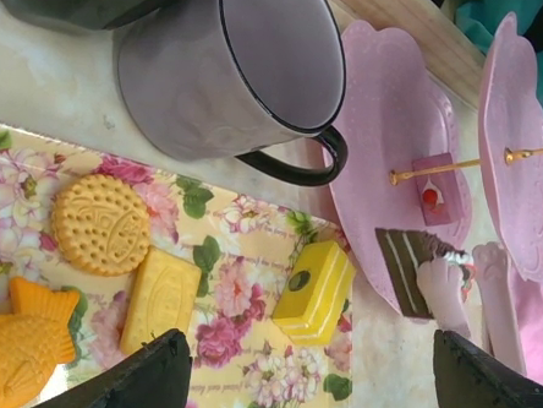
Judging by the image, how wide do you think the yellow cake at column 312, row 292 is? In inches, please.
1.6 inches

how long is the thing, the yellow cake at column 312, row 292
In inches, please.
2.9 inches

What's the actual width across the round biscuit at column 100, row 222? In inches, please.
1.8 inches

What distance is there between the yellow cake at column 312, row 292 and the round biscuit at column 100, row 222? In inches, please.
5.5 inches

Which of the two, the round biscuit at column 100, row 222 or the yellow cake at column 312, row 292, is further from the camera?
the yellow cake

